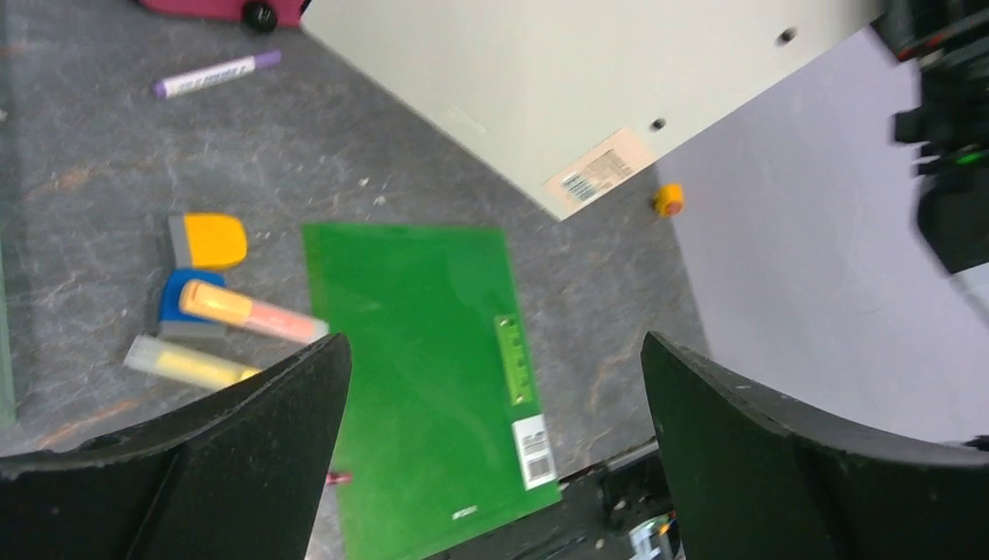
need to line the fingers up with the barcode label near (x=526, y=428), which way, left or right?
Right.

Report fingertip-to-green book near (x=444, y=455) range.
Approximately 0.374 m.

how far away is the barcode label near (x=526, y=428) from the camera in this shot
Approximately 0.553 m.

